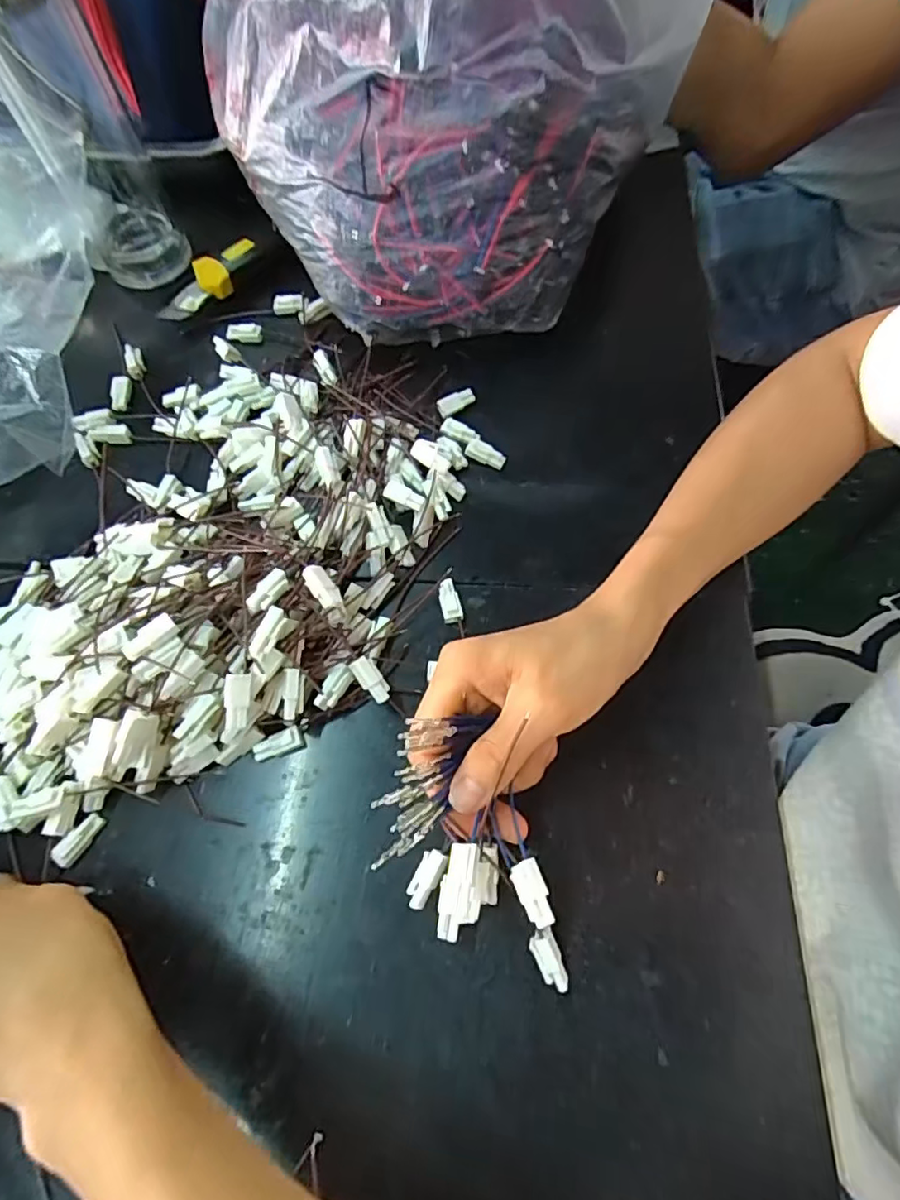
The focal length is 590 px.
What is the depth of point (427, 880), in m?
0.254
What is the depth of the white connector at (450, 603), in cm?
32.9
